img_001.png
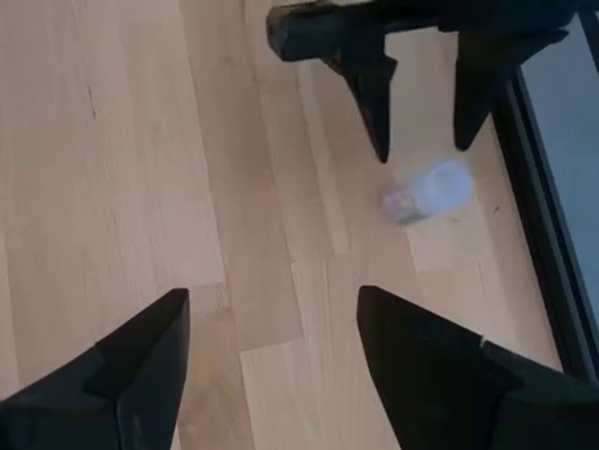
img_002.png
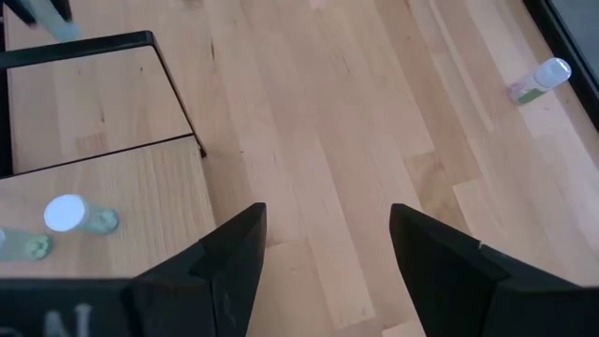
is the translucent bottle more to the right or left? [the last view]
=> right
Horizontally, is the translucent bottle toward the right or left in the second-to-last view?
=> right
